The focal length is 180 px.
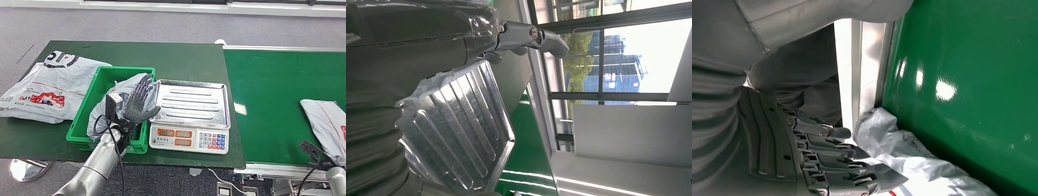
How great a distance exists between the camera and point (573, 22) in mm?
2386

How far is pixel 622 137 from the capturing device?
2.778m

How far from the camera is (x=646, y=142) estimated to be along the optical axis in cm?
268.6

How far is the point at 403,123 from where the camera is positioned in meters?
0.219

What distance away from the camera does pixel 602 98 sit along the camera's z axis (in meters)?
2.732

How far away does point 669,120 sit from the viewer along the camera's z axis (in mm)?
2441
